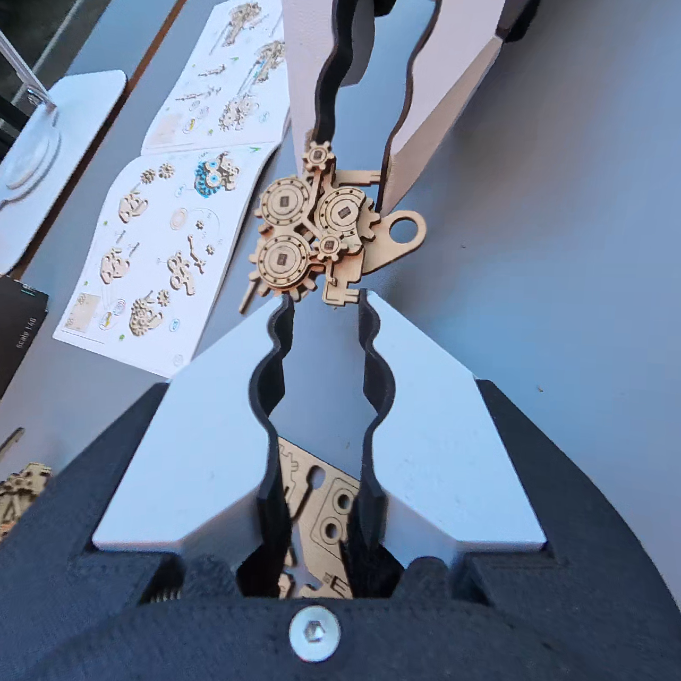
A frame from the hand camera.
Depth check: is the grey table @ [619, 322] in front of point [160, 313] from the camera's point of view?
Yes.
Which object, point [14, 151] or point [342, 542], has more distance to the camera?
Point [14, 151].
Can you tell how far the flat wooden gear assembly @ [317, 231] is from the camera in centimeters?
14.9 centimeters.
Say the depth of point [417, 441]. Use centimeters.
8.1 centimeters.
Depth of point [47, 101] from the viewer in centimeters?
42.3 centimeters.
Tell me how far into the scene point [163, 174] sits, measured from the camera. Use centimeters.
28.8 centimeters.
